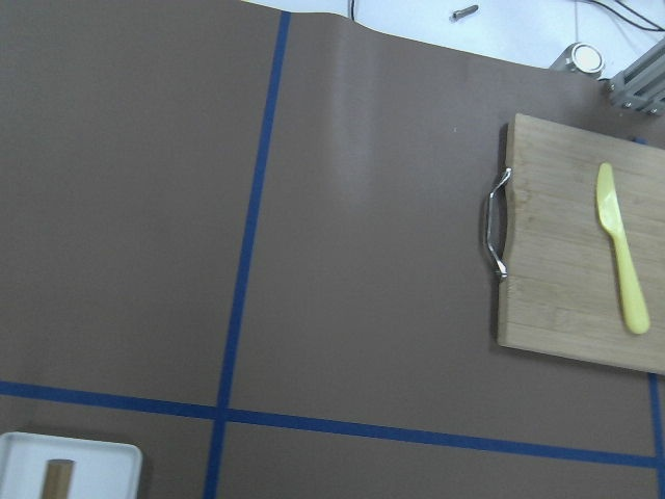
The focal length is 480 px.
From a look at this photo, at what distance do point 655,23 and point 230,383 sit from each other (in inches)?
31.20

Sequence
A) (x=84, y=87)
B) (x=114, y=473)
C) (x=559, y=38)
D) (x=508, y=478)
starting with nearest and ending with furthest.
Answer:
(x=114, y=473), (x=508, y=478), (x=84, y=87), (x=559, y=38)

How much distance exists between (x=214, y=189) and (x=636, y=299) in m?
0.408

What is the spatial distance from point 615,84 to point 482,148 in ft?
0.576

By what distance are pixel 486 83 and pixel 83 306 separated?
0.452 m

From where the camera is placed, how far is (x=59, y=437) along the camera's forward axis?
0.372 m

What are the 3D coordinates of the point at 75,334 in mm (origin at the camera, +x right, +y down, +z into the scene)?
(-210, 67, 394)

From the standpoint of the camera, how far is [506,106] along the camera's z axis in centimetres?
51.7

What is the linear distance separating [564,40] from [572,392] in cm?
49.9

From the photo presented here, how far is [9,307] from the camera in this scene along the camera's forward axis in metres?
0.391

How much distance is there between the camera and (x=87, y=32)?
462mm

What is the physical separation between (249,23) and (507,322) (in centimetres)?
38.8

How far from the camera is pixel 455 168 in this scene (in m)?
0.488

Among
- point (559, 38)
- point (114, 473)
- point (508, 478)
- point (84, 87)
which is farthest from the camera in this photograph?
point (559, 38)

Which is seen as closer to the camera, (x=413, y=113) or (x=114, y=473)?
(x=114, y=473)

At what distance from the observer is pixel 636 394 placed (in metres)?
0.456

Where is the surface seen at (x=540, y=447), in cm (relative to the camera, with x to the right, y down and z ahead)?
(18.5, 17.4, 42.9)

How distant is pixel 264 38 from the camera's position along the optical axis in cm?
49.1

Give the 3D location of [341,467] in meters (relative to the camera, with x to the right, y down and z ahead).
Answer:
(0.007, 0.178, 0.400)

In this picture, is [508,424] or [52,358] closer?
[52,358]

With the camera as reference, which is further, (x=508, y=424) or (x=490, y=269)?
(x=490, y=269)

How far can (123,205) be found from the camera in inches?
16.79

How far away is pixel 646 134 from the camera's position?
0.535m
